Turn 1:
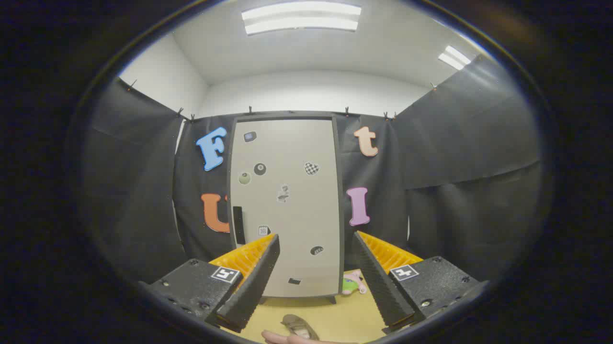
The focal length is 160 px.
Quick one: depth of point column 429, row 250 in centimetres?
70.7 cm
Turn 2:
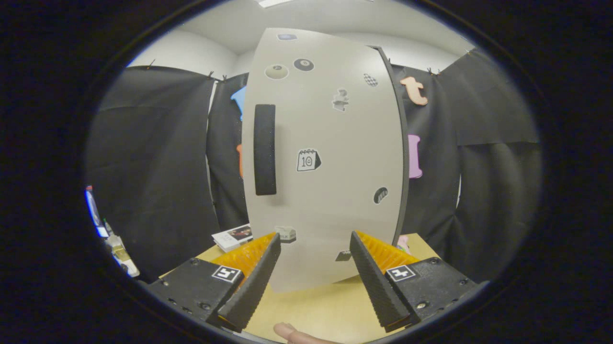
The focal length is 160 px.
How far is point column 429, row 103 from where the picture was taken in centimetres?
75.0 cm
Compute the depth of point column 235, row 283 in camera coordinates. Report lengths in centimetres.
6.2 cm
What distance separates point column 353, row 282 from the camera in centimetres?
44.9 cm
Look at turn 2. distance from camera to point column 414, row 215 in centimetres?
88.0 cm
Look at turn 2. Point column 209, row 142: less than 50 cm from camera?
nope
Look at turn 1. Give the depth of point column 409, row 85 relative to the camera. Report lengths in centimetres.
163.7 cm
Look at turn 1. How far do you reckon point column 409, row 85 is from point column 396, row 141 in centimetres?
167.1 cm
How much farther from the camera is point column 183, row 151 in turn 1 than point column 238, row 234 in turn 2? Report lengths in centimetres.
41.5 cm
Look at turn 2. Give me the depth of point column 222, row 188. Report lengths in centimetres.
98.2 cm
